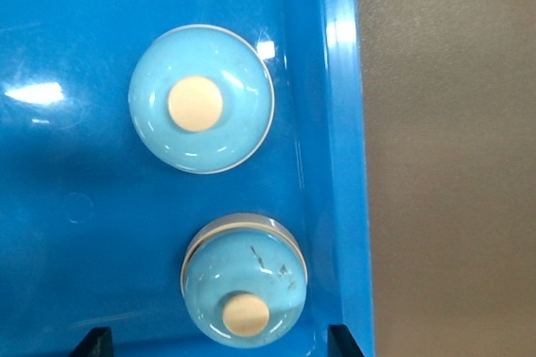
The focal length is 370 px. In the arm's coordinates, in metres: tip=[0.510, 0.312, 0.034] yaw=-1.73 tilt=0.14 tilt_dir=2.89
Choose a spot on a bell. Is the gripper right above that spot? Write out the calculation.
Bell: at (244, 293)
Spot straight below the gripper: (220, 332)
Error right in the picture ≈ 0.012 m
Error up in the picture ≈ 0.022 m
Picture right, in the arm's axes = (cos(yaw), sin(yaw)) = (cos(-1.73), sin(-1.73)) = (-0.159, -0.987)
Picture up, in the arm's axes = (-sin(yaw), cos(yaw)) = (0.987, -0.159)
Move = error right · picture right + error up · picture up = 0.012 · (-0.159, -0.987) + 0.022 · (0.987, -0.159) = (0.020, -0.015) m
New position = tip + move = (0.510, 0.312) + (0.020, -0.015) = (0.530, 0.297) m
Distance to move = √(0.020² + (-0.015)²) = 0.025 m
Lined up (within 0.02 m)? 0.025 ≥ 0.02, so no
